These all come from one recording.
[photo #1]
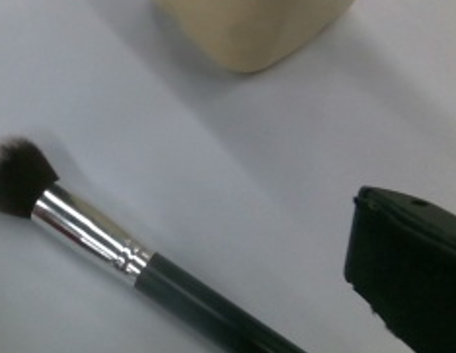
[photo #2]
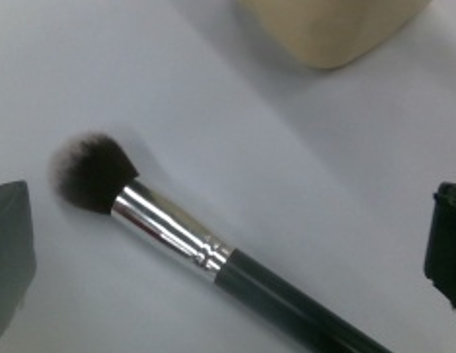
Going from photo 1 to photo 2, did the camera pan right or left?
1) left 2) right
1
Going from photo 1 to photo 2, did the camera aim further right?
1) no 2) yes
1
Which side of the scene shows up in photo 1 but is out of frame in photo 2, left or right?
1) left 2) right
2
